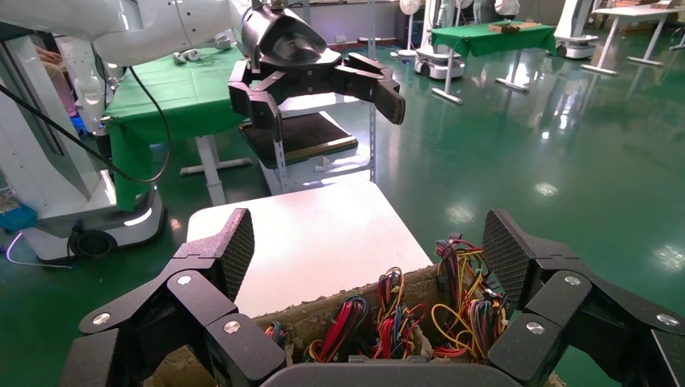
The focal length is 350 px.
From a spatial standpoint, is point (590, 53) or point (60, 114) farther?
point (590, 53)

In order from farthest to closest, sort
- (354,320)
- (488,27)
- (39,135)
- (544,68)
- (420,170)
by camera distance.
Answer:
1. (544,68)
2. (488,27)
3. (420,170)
4. (39,135)
5. (354,320)

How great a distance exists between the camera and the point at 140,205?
6.041ft

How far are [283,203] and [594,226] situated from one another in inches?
65.49

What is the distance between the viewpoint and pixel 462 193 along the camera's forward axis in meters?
2.113

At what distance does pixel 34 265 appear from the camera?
181.3 centimetres

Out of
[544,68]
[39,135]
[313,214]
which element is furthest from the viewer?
[544,68]

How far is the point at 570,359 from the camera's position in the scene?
1247mm

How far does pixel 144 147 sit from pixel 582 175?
2471mm

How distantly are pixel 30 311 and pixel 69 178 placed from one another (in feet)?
2.035

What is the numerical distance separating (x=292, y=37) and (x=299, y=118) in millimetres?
1711

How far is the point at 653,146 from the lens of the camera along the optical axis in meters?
2.510

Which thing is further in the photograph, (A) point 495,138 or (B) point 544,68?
(B) point 544,68

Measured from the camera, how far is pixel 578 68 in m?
4.151

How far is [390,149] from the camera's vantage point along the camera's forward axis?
2611 mm

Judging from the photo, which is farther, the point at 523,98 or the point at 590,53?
the point at 590,53

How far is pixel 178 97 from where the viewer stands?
1.278 meters

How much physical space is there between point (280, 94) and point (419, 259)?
2.167ft

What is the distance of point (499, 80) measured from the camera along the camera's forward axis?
376.3 centimetres

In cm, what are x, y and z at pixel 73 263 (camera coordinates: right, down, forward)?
(-142.0, 34.4, 182.0)

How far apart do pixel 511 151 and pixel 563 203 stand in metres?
0.626

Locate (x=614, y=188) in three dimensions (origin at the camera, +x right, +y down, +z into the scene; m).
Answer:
(1.621, -0.056, 2.104)

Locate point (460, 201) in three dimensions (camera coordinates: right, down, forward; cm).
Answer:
(66.8, 2.6, 205.3)
